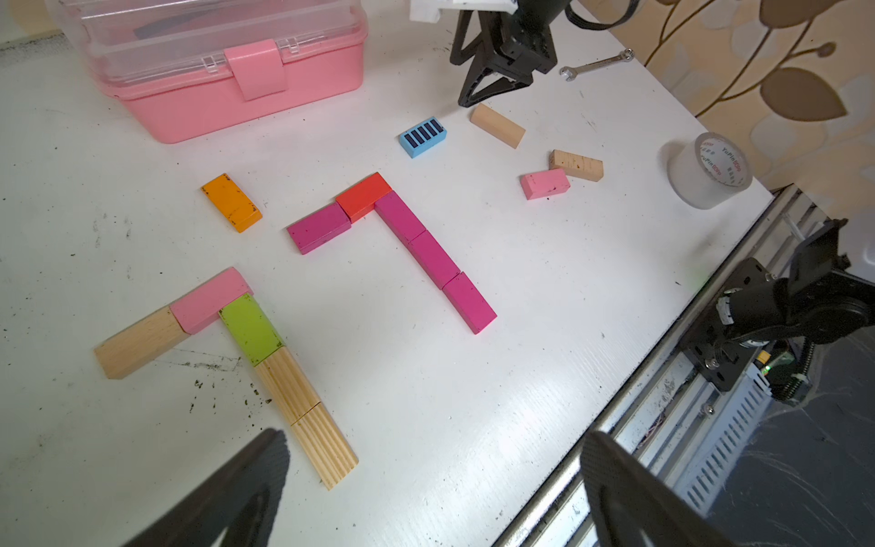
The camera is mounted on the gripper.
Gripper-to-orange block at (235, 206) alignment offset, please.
The gripper is lined up with the orange block at (235, 206) once it moves 20.6 cm left and 0.4 cm up.

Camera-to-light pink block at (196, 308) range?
The range from the camera to the light pink block at (196, 308) is 27.6 cm.

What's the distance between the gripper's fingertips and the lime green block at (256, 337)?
The lime green block at (256, 337) sits 24.4 cm from the gripper's fingertips.

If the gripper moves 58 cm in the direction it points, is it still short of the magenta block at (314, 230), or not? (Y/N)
N

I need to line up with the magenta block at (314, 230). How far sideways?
The lateral offset of the magenta block at (314, 230) from the gripper fingertips is 12.8 cm left.

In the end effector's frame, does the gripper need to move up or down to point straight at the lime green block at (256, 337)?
For pointing at the lime green block at (256, 337), the required vertical shift in the tool frame is down.

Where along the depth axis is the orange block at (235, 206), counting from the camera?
Measured from the camera, the orange block at (235, 206) is 31.2 cm away.

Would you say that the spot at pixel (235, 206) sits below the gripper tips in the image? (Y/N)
N.

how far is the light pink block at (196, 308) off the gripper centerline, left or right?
The lateral offset of the light pink block at (196, 308) from the gripper fingertips is 21.7 cm left.

